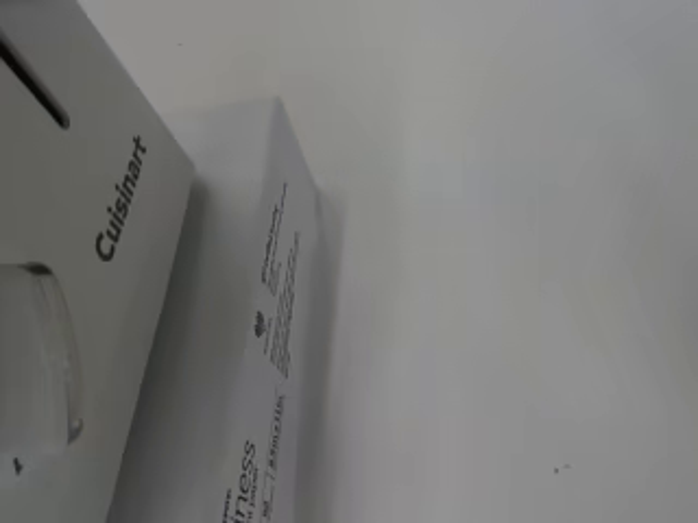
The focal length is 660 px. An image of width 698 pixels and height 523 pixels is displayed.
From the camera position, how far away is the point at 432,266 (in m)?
0.259

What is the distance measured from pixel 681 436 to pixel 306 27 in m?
0.270

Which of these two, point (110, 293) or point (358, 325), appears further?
point (358, 325)

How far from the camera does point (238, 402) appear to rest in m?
0.187

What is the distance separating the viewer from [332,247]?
0.903 ft

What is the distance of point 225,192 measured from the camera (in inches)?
8.95

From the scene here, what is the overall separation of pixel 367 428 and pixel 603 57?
0.639ft

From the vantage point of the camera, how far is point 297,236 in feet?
0.838

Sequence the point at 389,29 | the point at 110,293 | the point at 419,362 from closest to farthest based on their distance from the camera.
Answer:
the point at 110,293 < the point at 419,362 < the point at 389,29

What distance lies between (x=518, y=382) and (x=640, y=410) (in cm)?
3.8

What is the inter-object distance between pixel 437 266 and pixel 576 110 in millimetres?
95

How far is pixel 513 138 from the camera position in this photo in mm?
284

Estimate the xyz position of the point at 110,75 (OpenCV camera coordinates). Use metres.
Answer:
(-0.068, -0.052, 0.187)

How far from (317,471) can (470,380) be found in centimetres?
6.1

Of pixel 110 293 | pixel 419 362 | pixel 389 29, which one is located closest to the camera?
pixel 110 293

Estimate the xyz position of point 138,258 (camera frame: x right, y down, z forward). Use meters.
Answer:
(-0.060, -0.001, 0.188)

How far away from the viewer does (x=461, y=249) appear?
0.853 feet

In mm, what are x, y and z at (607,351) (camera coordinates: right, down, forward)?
(86, 30, 224)

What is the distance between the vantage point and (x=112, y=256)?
0.579ft

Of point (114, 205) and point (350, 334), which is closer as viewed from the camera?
point (114, 205)

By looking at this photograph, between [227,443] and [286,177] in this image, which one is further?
[286,177]

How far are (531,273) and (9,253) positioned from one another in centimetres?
17.5

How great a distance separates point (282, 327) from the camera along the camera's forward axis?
0.739ft
